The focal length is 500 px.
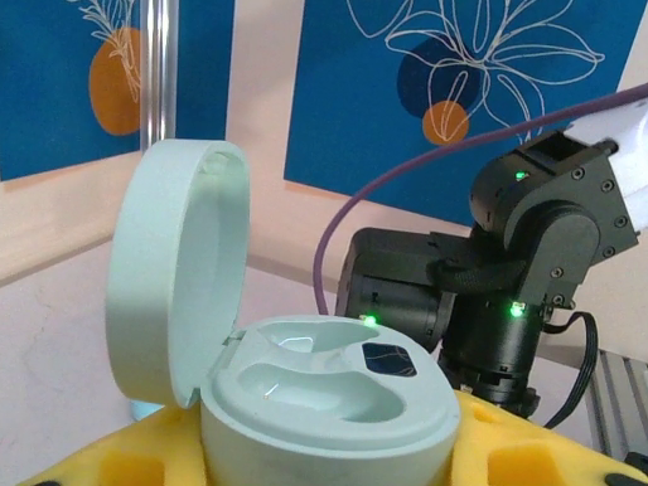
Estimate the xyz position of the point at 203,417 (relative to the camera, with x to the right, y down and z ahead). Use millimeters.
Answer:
(-17, 24, 69)

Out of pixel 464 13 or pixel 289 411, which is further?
pixel 464 13

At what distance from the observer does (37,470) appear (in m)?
0.39

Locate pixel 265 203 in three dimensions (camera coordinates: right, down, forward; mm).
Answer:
(-96, -65, 813)

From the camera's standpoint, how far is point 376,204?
742mm

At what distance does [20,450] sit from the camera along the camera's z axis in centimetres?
40.5

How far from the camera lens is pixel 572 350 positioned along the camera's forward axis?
696 millimetres

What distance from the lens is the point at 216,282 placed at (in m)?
0.10

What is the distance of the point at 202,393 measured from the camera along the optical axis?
0.07m

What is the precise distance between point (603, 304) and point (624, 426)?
17.8 centimetres

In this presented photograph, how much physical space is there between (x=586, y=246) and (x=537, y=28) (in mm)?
456

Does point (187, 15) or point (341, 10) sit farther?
point (187, 15)

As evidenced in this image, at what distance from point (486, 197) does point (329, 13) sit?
0.50m

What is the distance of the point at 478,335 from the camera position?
0.29 m

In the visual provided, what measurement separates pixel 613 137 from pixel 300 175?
55.5 centimetres

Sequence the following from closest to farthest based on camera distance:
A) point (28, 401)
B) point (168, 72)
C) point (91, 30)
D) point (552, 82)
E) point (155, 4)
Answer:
point (28, 401) → point (552, 82) → point (91, 30) → point (155, 4) → point (168, 72)

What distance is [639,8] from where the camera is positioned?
554mm
